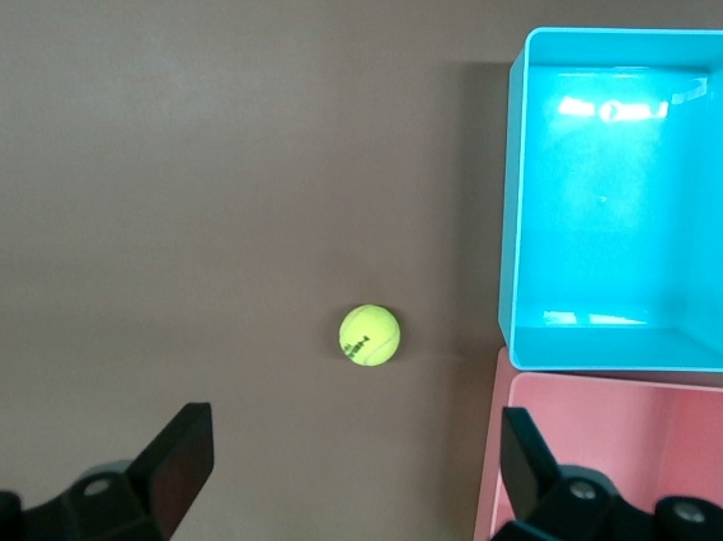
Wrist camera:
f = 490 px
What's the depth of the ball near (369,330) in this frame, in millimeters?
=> It's 503 millimeters away.
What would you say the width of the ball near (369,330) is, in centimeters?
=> Just about 6.2 centimeters.
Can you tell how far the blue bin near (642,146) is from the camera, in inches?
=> That's 20.6 inches.
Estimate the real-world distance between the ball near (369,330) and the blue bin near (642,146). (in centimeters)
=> approx 34.9 centimeters
